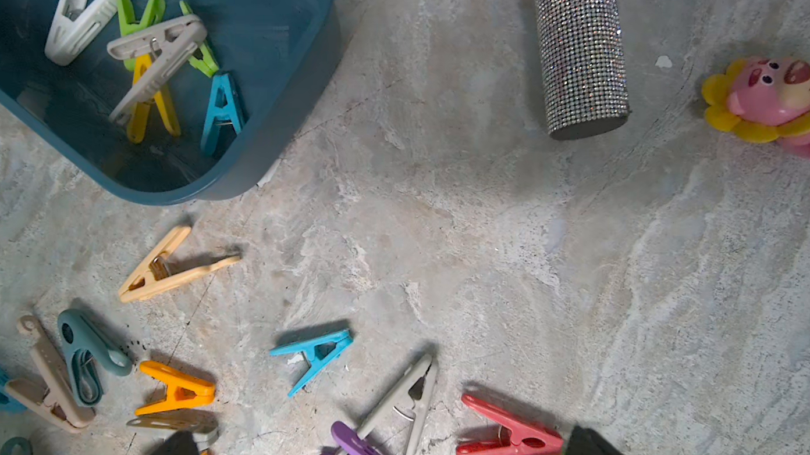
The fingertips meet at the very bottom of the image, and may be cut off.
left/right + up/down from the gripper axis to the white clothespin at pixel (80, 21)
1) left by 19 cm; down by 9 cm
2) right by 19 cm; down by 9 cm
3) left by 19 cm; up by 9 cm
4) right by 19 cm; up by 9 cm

3

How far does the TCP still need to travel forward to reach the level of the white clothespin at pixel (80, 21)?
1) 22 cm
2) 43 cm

1

